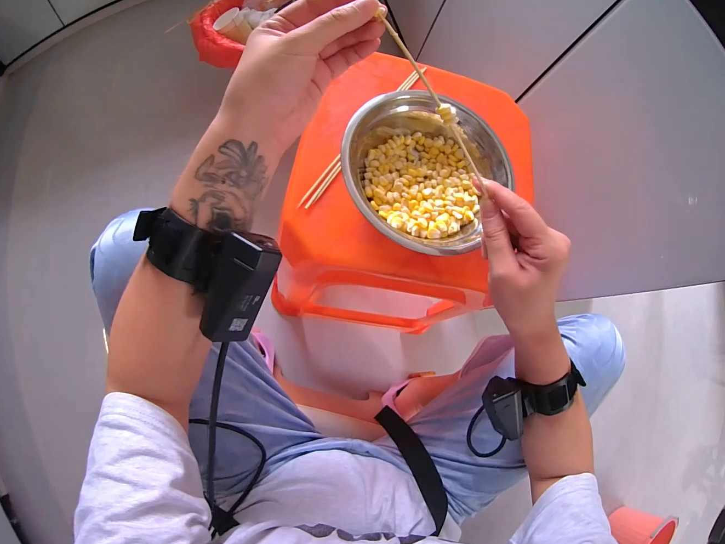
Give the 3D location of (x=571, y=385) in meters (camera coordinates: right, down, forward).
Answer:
(0.198, 0.105, 0.261)

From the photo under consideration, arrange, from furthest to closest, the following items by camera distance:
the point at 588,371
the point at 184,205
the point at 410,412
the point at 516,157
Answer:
the point at 410,412 > the point at 516,157 > the point at 588,371 > the point at 184,205

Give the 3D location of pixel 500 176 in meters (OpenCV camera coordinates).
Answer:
(0.143, -0.101, 0.320)

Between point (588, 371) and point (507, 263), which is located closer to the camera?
point (507, 263)

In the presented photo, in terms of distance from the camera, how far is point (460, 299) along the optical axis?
41.3cm

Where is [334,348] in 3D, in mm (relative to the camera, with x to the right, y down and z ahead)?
(-66, 179, 779)

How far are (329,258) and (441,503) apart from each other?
0.315 m

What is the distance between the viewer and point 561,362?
0.256 m

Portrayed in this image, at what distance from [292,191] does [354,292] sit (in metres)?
0.480

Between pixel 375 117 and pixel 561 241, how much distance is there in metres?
0.198

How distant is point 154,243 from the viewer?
0.185 meters

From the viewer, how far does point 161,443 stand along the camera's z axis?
169 mm

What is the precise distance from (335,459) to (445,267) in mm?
254

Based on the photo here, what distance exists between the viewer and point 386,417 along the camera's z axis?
49.4 cm

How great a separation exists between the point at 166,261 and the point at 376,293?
2.099ft

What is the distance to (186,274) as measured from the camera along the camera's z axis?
19.1cm

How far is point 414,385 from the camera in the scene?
652 mm

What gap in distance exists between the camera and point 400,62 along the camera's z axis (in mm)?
380

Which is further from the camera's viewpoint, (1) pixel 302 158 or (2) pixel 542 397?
(1) pixel 302 158

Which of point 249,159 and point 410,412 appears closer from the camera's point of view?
point 249,159

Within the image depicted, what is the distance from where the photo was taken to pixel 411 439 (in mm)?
415

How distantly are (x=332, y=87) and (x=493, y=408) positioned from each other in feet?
1.263

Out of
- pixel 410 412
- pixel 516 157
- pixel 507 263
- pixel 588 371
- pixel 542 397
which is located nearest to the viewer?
pixel 507 263
